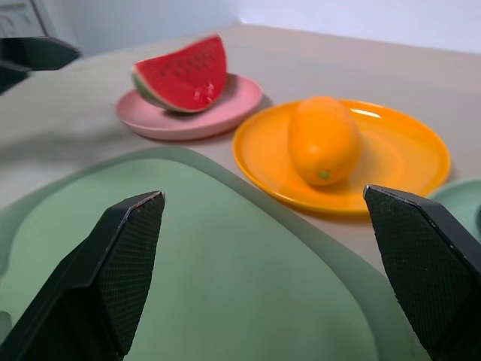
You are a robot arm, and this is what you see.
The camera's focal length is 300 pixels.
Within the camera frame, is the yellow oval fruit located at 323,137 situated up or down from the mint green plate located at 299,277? up
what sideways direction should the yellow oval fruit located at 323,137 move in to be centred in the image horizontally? left
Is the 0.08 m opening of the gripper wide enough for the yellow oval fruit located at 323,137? Yes
